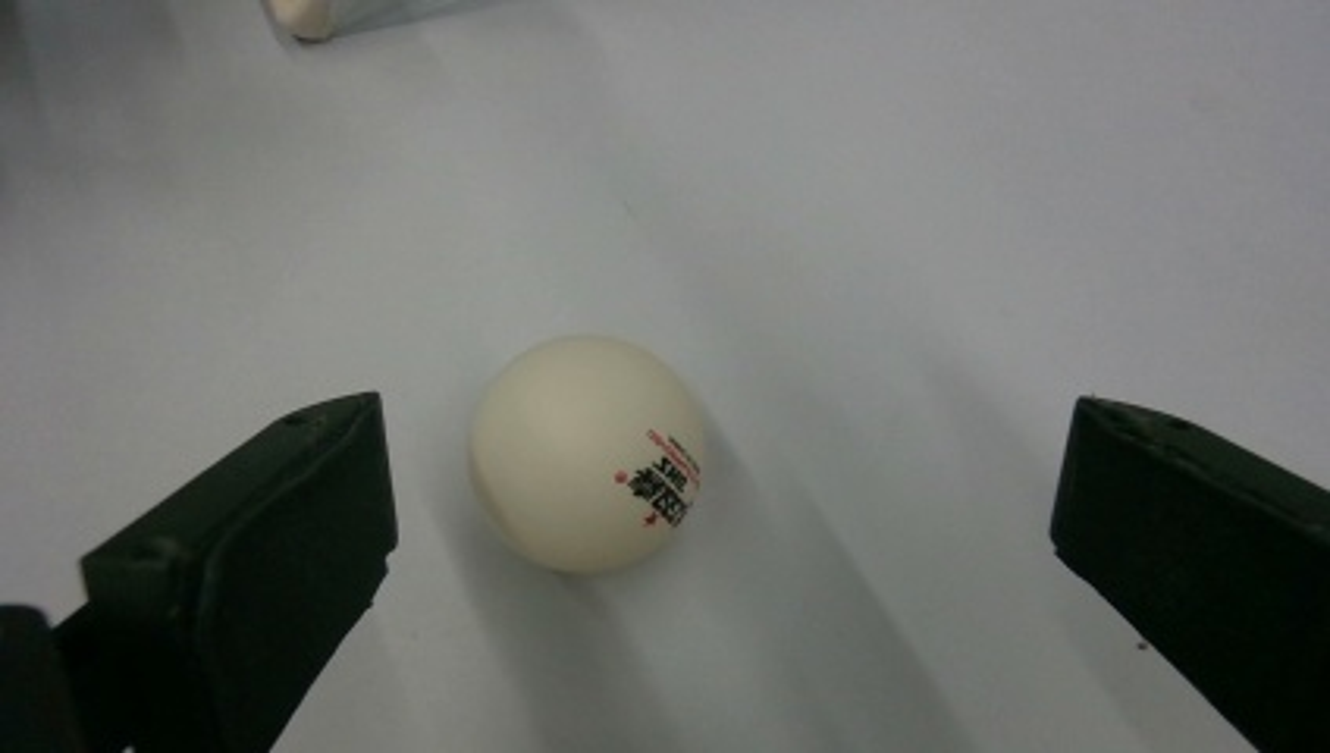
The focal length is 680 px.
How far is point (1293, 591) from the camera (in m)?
0.061
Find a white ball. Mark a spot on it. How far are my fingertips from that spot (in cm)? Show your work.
Where the fingertips would meet: pixel (717, 415), depth ≈ 11.2 cm
White ball: pixel (588, 453), depth ≈ 9.9 cm
Forward = object depth − fingertip depth = 9.9 − 11.2 = -1.3 cm
Right of the fingertips ≈ -2.0 cm
Down from the fingertips ≈ 0.5 cm
Straight-line distance = √(forward² + right² + down²) = √((-1.3)² + (-2.0)² + 0.5²) = 2.4 cm
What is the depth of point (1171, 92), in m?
0.187
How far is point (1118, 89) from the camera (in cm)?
18.7
